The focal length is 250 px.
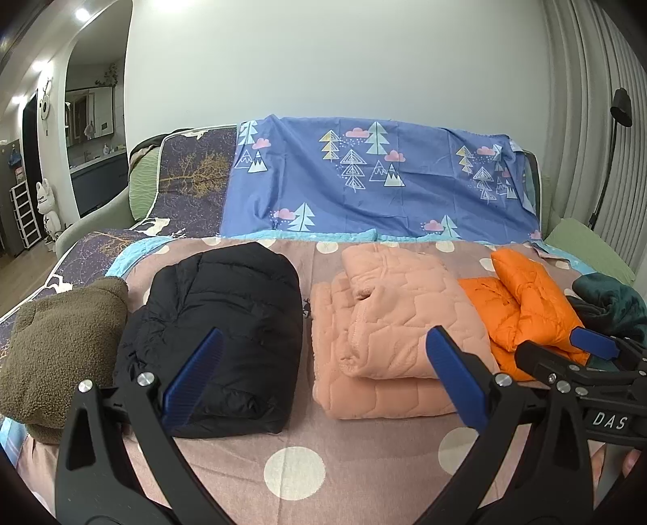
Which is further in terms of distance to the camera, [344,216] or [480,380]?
[344,216]

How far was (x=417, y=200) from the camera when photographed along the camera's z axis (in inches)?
37.33

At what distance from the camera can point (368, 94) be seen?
95.1 cm

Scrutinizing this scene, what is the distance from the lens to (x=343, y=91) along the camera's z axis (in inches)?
37.66

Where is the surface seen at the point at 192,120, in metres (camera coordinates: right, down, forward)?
(-0.704, -0.733, 1.052)

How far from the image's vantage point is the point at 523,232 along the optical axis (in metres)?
0.883

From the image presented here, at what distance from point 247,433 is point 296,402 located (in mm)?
79

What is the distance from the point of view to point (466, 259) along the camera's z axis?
68.0 centimetres

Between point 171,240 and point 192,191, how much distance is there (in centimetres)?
41.3

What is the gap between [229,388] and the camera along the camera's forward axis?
20.7cm

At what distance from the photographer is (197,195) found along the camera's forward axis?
1008 mm

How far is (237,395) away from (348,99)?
3.813 ft

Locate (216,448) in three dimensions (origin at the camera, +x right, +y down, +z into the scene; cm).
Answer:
(-13.1, 23.4, 21.5)

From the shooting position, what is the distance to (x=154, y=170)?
3.325 ft

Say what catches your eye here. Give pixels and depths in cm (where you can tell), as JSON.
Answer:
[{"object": "polka-dot bedspread", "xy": [294, 468], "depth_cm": 20.3}, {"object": "black jacket", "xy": [227, 331]}, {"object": "olive fleece", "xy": [60, 343]}]

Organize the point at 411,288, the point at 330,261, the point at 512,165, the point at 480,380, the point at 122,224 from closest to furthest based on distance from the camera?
1. the point at 480,380
2. the point at 411,288
3. the point at 330,261
4. the point at 512,165
5. the point at 122,224

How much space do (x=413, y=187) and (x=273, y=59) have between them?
910 mm

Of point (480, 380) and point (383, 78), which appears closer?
point (480, 380)
